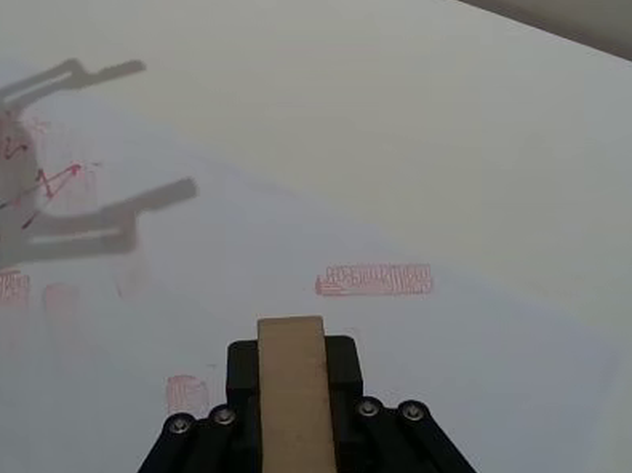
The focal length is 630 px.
Is the surface at (x=101, y=381) nearer the camera than the surface at (x=581, y=114), or is it the reverse?

surface at (x=101, y=381)

Is the surface at (x=322, y=222) nearer the camera than the surface at (x=327, y=106), or is it the reverse?

surface at (x=322, y=222)

For this image, determine the depth of the surface at (x=52, y=91). Use cm.

28.4

What's the distance to the surface at (x=508, y=181) from the camera position, in cm?

24.9

From the viewpoint of this shot, is the surface at (x=351, y=133) under 20 cm away?

no

